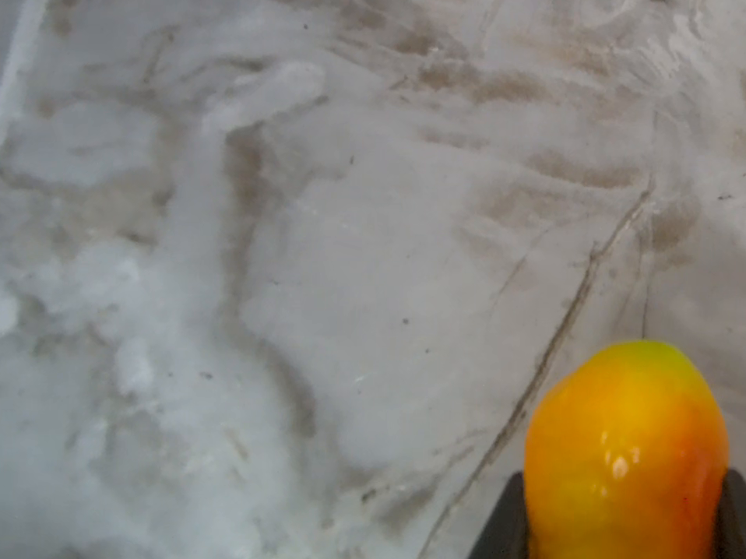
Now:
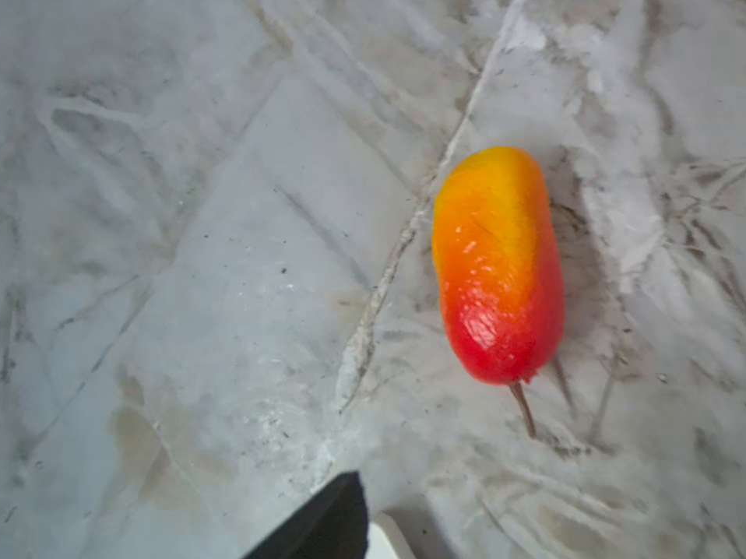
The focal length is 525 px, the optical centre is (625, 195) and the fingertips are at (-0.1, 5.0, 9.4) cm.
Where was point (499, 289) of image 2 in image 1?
out of view
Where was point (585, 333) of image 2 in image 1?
out of view
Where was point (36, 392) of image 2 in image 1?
out of view
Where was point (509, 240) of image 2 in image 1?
out of view
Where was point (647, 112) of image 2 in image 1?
[255, 400]
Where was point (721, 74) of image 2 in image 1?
[403, 259]
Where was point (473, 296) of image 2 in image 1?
out of view
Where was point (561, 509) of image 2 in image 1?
out of view
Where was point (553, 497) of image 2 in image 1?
out of view
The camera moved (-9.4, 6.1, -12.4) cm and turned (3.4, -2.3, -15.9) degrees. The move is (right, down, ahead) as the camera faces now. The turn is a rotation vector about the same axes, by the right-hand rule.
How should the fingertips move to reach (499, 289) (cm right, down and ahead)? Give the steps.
Match in image 1: out of view, so can't triangulate
Estimated depth ≈ 17.2 cm
Right of the camera ≈ -4.1 cm
Down from the camera ≈ 2.9 cm
Offset = (right, down, depth) − fingertips = (-4.1, 2.9, 17.2) − (-0.1, 5.0, 9.4) = (-4.0, -2.1, 7.8) cm
Between the fingers? no
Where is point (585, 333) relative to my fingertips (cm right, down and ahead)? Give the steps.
Match in image 1: out of view, so can't triangulate
Estimated depth ≈ 21.0 cm
Right of the camera ≈ -1.6 cm
Down from the camera ≈ 5.2 cm
Offset = (right, down, depth) − fingertips = (-1.6, 5.2, 21.0) − (-0.1, 5.0, 9.4) = (-1.5, 0.2, 11.6) cm
Between the fingers? no
